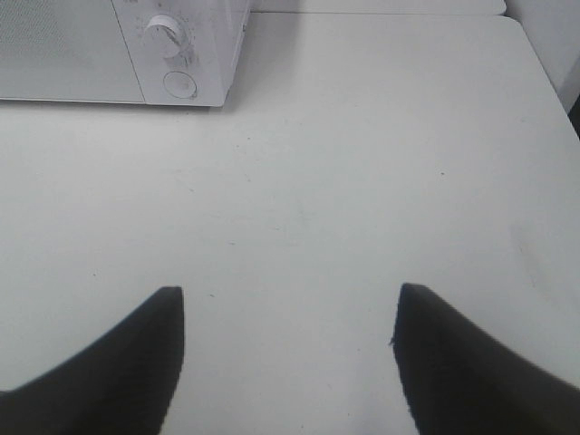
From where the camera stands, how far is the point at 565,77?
0.560 metres

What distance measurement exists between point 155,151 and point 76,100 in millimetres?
122

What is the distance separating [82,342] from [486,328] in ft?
1.076

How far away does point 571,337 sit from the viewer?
367 millimetres

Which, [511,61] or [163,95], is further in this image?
[511,61]

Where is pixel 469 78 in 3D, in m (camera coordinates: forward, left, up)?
(0.596, -0.235, 0.159)

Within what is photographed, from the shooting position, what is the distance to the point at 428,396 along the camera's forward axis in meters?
0.099

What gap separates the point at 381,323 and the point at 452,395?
298mm

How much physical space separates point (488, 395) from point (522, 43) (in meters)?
0.697

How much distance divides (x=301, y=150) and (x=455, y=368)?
431 millimetres

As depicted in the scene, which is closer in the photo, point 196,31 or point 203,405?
point 203,405

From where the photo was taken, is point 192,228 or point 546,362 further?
point 192,228

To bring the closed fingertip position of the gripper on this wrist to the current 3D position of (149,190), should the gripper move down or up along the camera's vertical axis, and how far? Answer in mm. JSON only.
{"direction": "up", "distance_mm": 41}

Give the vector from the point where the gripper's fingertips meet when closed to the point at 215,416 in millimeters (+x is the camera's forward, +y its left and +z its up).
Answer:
(211, 55, -126)

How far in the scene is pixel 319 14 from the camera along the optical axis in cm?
70.2

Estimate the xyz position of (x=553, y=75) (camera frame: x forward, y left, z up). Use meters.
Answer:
(0.589, -0.339, 0.160)

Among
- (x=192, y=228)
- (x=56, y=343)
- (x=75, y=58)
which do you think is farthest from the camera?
(x=75, y=58)

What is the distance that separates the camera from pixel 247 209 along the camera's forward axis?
0.454m

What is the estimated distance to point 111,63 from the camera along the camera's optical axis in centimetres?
49.1

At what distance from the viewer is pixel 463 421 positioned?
0.082 m

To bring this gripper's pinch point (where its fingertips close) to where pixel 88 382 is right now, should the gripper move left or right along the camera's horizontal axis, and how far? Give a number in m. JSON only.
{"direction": "left", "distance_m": 0.032}

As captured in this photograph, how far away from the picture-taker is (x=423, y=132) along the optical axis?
0.527 m

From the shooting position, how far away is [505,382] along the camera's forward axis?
73 millimetres

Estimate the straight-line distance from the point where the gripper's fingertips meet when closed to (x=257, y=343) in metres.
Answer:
0.260

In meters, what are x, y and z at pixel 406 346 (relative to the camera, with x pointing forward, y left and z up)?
(0.111, -0.028, -0.036)

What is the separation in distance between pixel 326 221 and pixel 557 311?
21.0 centimetres

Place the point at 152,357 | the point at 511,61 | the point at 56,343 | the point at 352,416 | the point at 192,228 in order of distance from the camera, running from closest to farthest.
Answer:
the point at 152,357 → the point at 352,416 → the point at 56,343 → the point at 192,228 → the point at 511,61
